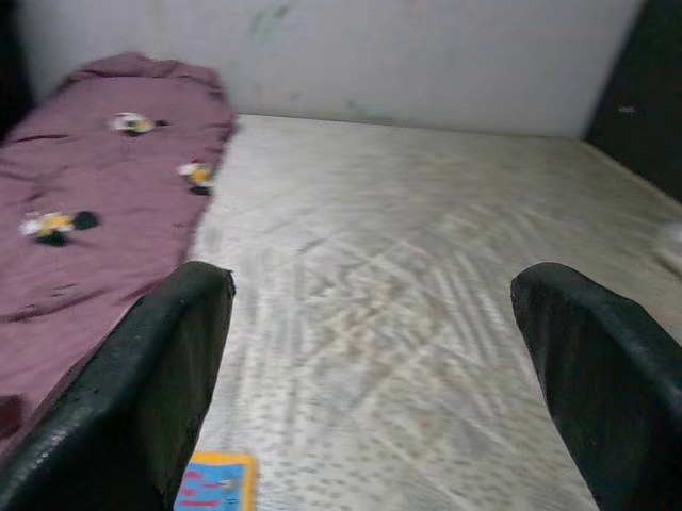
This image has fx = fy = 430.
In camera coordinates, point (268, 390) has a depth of 54.3 cm.
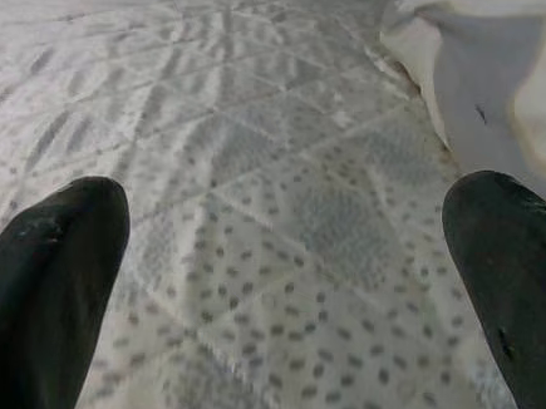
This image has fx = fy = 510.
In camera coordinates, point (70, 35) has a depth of 66.6 cm.
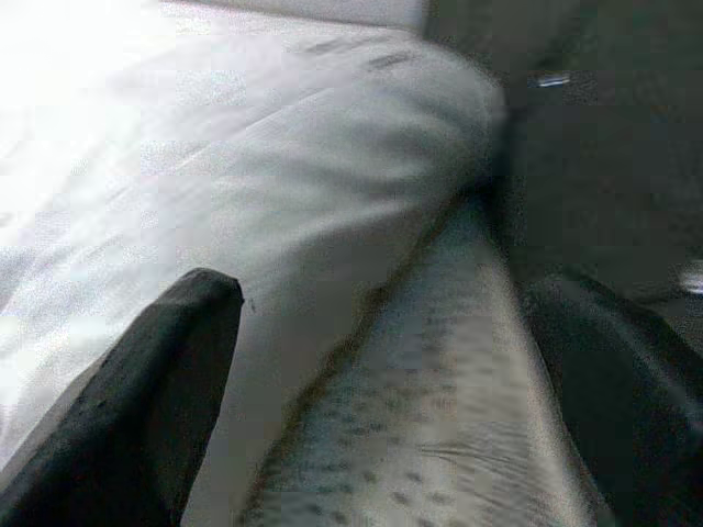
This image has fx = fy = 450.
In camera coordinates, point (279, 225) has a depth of 23.0 cm.
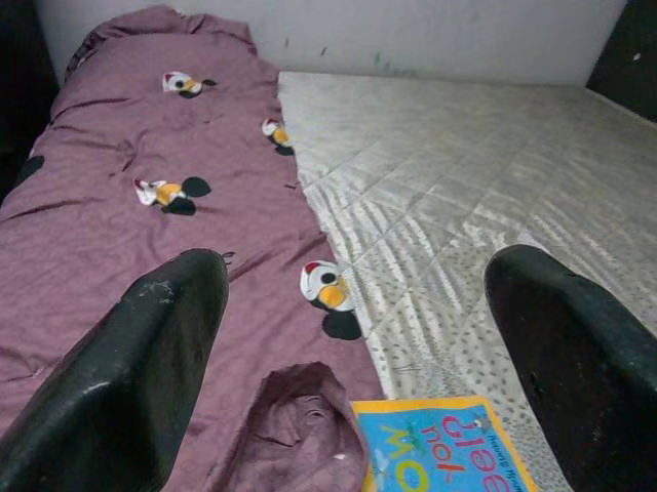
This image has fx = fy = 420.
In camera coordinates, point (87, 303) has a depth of 50.2 cm.
